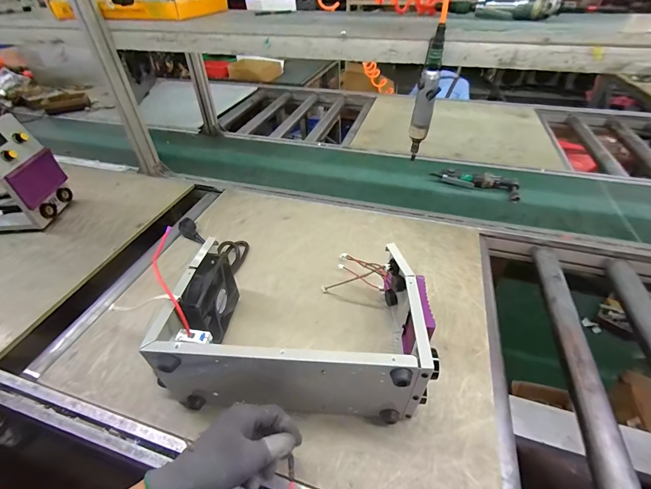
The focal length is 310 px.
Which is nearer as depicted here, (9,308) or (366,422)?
(366,422)

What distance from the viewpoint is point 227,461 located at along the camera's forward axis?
32.1cm

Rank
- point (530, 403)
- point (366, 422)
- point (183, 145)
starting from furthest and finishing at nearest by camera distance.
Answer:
point (183, 145)
point (530, 403)
point (366, 422)

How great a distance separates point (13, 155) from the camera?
2.312 ft

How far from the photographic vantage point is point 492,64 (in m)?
0.595

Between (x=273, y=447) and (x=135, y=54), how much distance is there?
70.43 inches

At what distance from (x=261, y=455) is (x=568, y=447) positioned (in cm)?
65.3

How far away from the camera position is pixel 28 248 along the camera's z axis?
73.4 cm

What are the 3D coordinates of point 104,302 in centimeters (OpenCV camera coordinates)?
(-45.7, 12.0, 65.1)

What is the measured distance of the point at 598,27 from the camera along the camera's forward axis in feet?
1.854

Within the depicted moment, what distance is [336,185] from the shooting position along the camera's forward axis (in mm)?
954

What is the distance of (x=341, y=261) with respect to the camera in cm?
68.8

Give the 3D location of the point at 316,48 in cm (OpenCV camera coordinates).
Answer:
(-1.9, -41.8, 67.1)

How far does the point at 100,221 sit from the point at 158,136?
1.689ft

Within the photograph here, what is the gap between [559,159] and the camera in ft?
3.592

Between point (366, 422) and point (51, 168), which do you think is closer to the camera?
point (366, 422)

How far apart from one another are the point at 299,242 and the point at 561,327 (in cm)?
55.7

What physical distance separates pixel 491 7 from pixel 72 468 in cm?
138.7

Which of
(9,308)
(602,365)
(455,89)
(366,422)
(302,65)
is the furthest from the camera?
(455,89)

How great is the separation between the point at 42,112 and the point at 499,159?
181.0 cm

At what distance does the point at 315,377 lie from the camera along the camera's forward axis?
502mm

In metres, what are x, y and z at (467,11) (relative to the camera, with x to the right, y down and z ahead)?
(0.312, -0.512, 0.692)

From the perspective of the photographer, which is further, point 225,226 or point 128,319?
point 225,226
